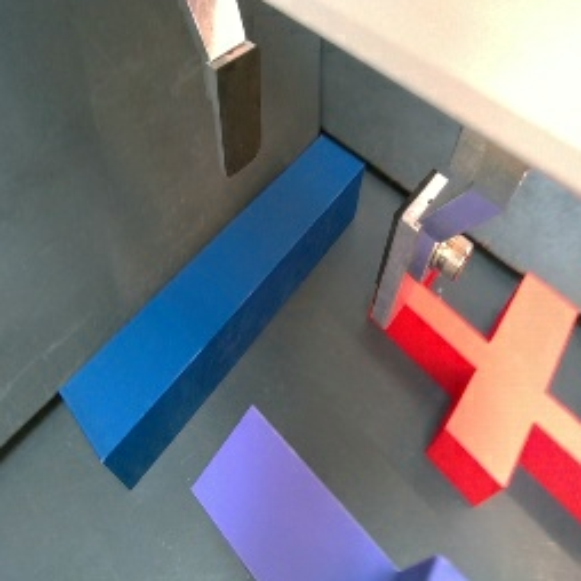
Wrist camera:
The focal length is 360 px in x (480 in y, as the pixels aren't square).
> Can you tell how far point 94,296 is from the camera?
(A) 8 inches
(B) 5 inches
A
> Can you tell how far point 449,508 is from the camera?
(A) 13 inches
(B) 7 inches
B
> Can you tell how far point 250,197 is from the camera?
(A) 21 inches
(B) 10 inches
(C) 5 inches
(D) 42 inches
B
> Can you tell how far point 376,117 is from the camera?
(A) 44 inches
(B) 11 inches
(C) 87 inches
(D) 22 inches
B
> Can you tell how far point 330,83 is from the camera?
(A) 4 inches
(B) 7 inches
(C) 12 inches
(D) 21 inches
C
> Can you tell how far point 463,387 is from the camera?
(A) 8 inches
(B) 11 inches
A
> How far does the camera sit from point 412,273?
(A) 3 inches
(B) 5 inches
B
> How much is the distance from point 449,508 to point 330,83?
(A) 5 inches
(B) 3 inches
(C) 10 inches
C
